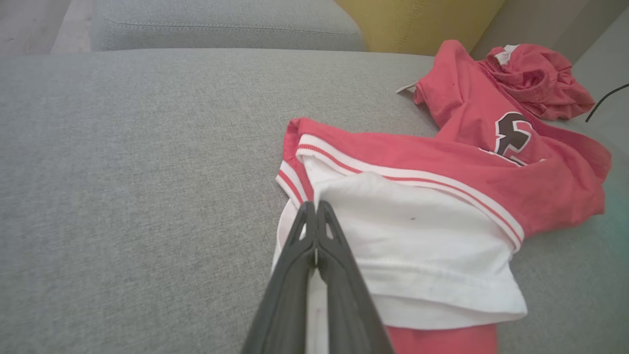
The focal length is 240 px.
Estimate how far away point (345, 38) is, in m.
0.543
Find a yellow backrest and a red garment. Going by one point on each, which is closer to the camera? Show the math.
Yellow backrest: at (407, 26), depth: about 54.5 cm
Red garment: at (536, 79), depth: about 34.9 cm
Comparison: 34.9 < 54.5
Answer: red garment
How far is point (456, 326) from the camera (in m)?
0.115
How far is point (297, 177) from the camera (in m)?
0.154
